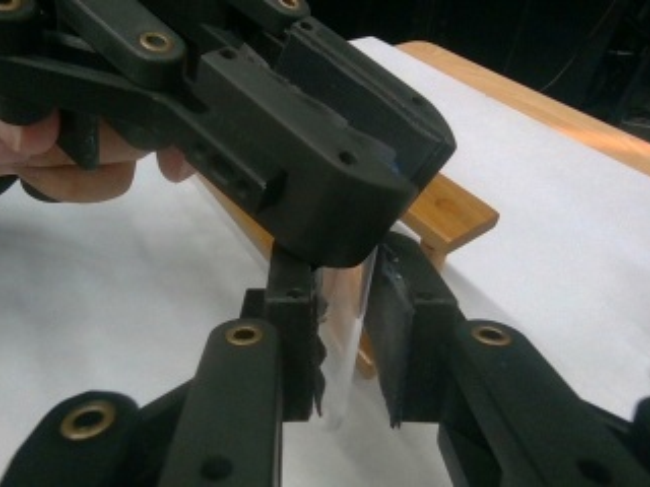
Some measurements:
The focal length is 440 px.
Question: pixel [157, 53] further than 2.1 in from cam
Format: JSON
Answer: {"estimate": true}

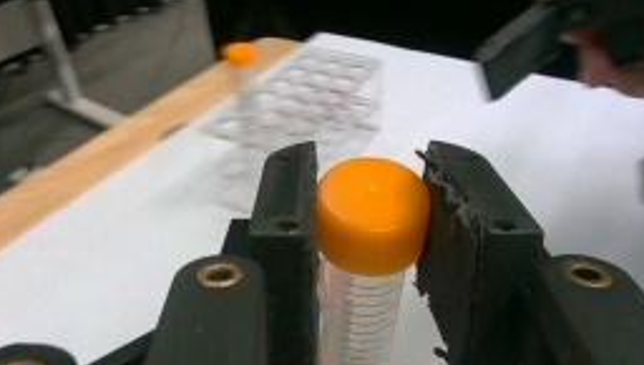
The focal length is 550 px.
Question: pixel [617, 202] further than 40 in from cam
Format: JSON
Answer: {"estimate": false}

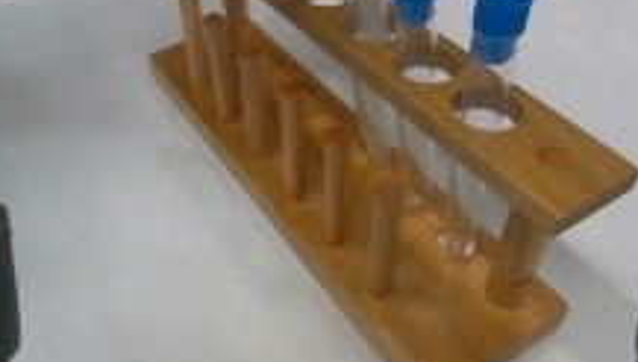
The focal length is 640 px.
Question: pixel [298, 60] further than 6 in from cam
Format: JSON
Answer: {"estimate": true}

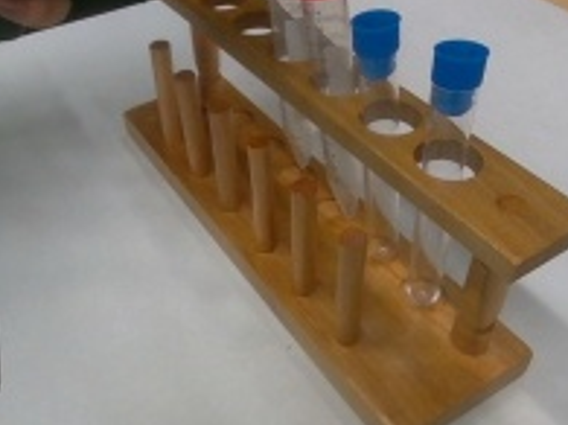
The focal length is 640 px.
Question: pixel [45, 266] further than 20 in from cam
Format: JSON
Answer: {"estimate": false}

